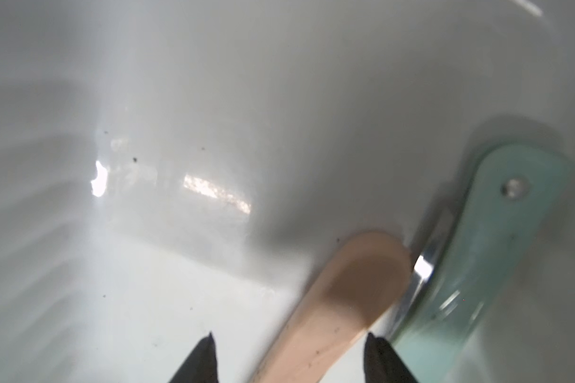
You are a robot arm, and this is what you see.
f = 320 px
Is the target, the mint folding knife at [489, 249], left or right of where the fingers are? Right for the mint folding knife at [489, 249].
How much approach distance remains between the fingertips and the mint folding knife at [489, 249]? Approx. 0.009 m.
How should the TCP move vertically in its camera image, up or down, to point straight at the mint folding knife at [489, 249]? Up.
